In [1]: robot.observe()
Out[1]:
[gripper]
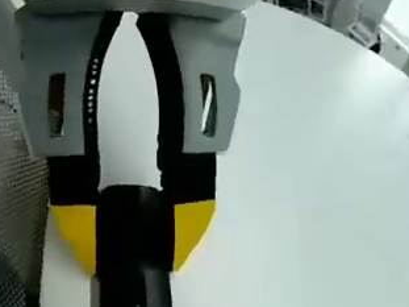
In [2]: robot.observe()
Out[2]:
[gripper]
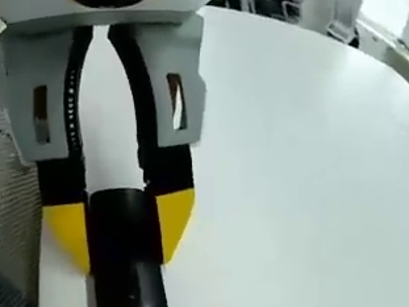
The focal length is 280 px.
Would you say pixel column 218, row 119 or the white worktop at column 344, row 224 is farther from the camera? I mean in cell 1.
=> The white worktop at column 344, row 224.
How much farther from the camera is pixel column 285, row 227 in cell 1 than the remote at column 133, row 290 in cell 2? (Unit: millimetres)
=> 62 mm.
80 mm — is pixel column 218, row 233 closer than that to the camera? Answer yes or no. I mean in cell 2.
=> No.
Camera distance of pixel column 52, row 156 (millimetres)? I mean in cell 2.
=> 117 mm.
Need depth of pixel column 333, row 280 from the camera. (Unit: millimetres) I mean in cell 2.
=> 178 mm.
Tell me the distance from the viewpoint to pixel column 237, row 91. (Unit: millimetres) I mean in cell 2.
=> 330 mm.
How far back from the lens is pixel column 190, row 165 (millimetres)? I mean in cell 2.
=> 143 mm.
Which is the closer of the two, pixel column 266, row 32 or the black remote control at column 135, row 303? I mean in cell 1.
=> The black remote control at column 135, row 303.
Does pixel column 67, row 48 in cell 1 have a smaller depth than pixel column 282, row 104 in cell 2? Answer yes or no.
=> Yes.
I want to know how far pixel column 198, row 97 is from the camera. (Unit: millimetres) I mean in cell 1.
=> 116 mm.
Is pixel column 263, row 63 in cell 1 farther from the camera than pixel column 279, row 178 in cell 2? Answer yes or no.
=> Yes.
